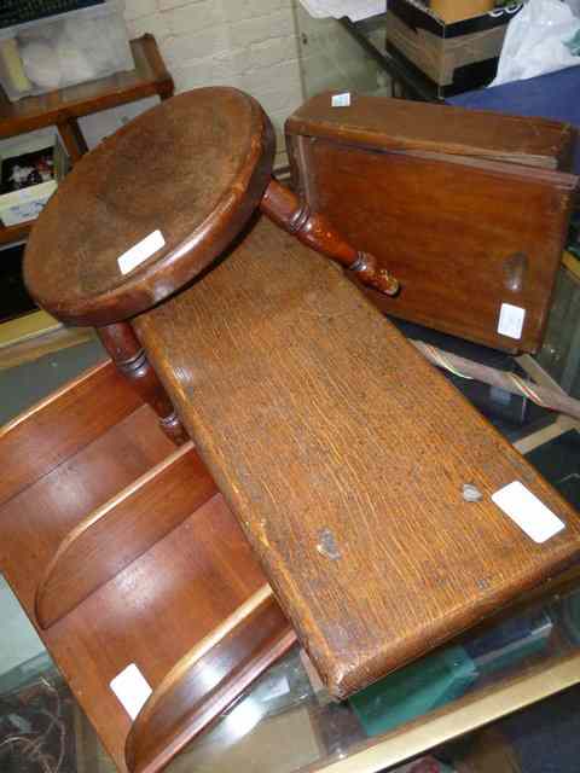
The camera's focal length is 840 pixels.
The oval wooden stool near (x=166, y=222) has a width of twenty-five centimetres.
The physical width of the turned wooden post near (x=323, y=237) comes out to three centimetres.
The real-world length of the white price label near (x=528, y=511) comes to approximately five centimetres.
The distance from the camera to the white price label near (x=528, y=511) is sixty-two centimetres.
